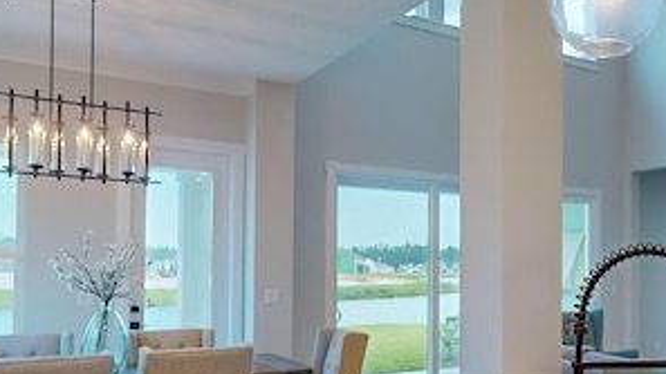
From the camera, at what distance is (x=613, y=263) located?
3.75ft

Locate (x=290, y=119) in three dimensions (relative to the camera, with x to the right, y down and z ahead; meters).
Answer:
(-0.30, -0.52, 5.69)

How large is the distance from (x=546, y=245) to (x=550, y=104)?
0.56 metres

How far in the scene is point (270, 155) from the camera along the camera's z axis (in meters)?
5.61

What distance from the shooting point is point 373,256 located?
6083 millimetres

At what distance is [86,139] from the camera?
3883 millimetres

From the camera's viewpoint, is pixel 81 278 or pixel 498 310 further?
pixel 81 278

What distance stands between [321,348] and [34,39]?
8.70ft

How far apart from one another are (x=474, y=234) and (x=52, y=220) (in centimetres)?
357

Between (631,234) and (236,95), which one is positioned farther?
(631,234)

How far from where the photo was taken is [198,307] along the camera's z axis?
5.65 m

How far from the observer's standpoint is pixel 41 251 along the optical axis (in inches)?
206

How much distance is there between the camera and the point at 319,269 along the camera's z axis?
585 centimetres

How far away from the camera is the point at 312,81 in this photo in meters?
5.99

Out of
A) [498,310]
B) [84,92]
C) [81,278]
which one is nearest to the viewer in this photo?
[498,310]

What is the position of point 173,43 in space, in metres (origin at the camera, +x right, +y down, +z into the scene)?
(-0.96, -0.89, 4.80)

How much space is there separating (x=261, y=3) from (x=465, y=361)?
234cm

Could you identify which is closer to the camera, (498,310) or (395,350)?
(498,310)

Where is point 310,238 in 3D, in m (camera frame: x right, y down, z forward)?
(-0.16, 0.44, 5.85)

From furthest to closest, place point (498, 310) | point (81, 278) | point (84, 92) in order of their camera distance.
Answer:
point (84, 92)
point (81, 278)
point (498, 310)

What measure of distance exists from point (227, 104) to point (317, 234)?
1.24m

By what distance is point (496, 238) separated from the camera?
99.8 inches

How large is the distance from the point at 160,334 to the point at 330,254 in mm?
1717
